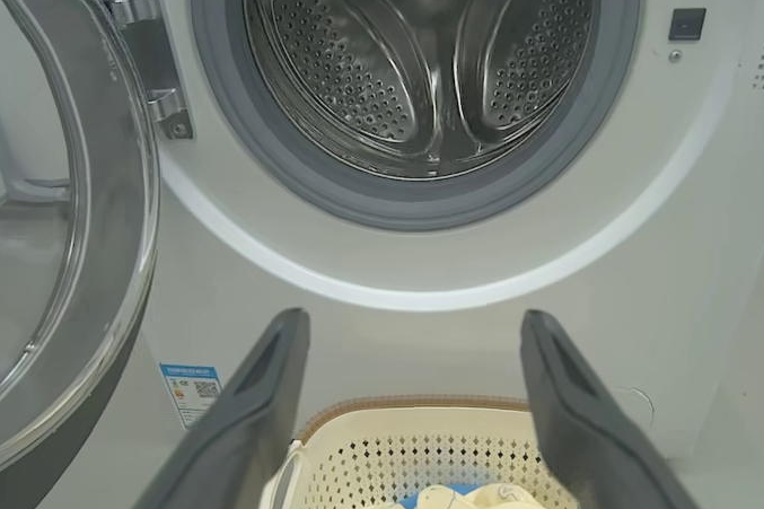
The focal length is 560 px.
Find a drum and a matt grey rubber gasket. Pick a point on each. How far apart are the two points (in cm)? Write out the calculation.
Drum: at (424, 22), depth ≈ 70.2 cm
Matt grey rubber gasket: at (218, 44), depth ≈ 43.0 cm
Difference across the image ≈ 20.9 cm
Depth difference = 70.2 - 43.0 = 27.2 cm
Total distance = √(difference across the image² + depth difference²) = √(20.9² + 27.2²) = 34.3 cm
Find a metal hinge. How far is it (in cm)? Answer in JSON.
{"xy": [149, 44], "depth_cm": 42.9}
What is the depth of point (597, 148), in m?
0.447
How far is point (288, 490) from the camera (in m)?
0.471
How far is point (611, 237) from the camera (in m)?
0.470
